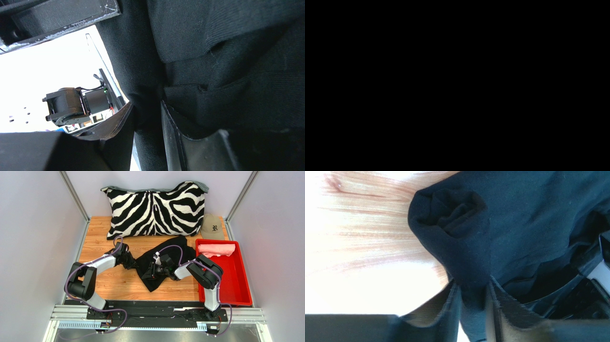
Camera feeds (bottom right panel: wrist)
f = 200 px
What's the distance to the black cloth at 454,229 from the camera position? Answer in cm.
Answer:
12.1
From the camera, how far is the point at 581,267? Answer in cm.
Answer:
20.7
Along the viewing direction, how far away is the point at 408,294? Answer in cm.
Answer:
16.6
Which of the point at 576,317 or the point at 475,227 is the shorter distance from the camera?
Answer:
point at 475,227
Depth reading at the point at 550,196? Answer in cm.
Answer:
16.8
What's the z-distance of the point at 536,333 from the camera? Answer in cm.
Answer:
3.2
Guess how far the point at 563,284 is from the lens. Answer in cm.
Answer:
20.0
The point at 408,294 is how far from the point at 581,267? Answer in cm.
Answer:
18.0
